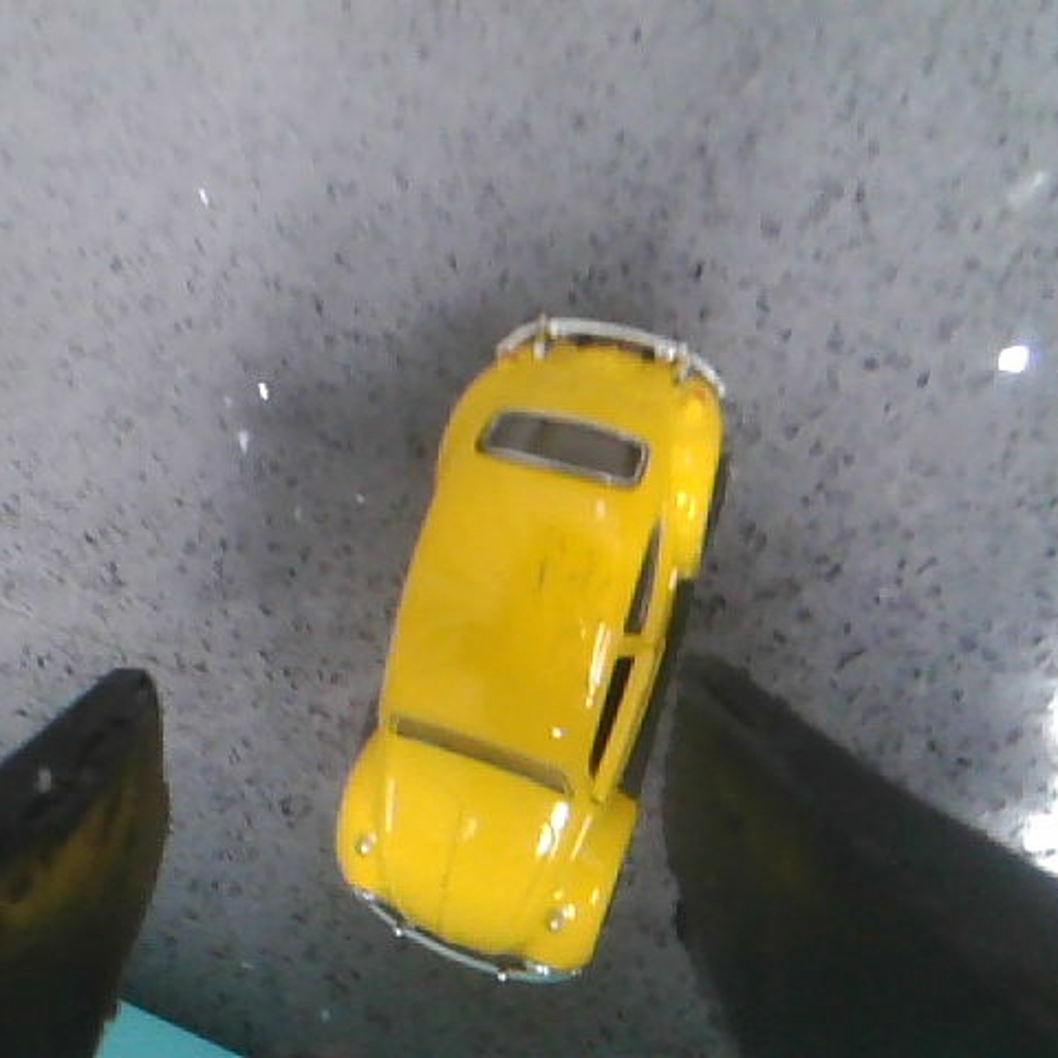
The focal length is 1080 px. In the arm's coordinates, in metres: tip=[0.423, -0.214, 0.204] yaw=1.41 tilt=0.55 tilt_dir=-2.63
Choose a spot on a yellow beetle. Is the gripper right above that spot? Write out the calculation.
Yellow beetle: at (488, 810)
Spot straight below the gripper: (512, 730)
Gap right in the image: about -0.006 m
Gap up in the image: about -0.014 m
Image right, in the arm's axes = (cos(yaw), sin(yaw)) = (cos(1.41), sin(1.41)) = (0.160, 0.987)
Image up, in the arm's axes = (-sin(yaw), cos(yaw)) = (-0.987, 0.160)
Move = gap right * image right + gap up * image up = -0.006 * (0.160, 0.987) + (-0.014) * (-0.987, 0.160) = (0.013, -0.008) m
Goal = tip + move = (0.423, -0.214) + (0.013, -0.008) = (0.436, -0.222) m
Distance to move = sqrt(0.013^2 + (-0.008)^2) = 0.015 m
Lined up (within 0.02 m)? 0.015 < 0.02, so yes
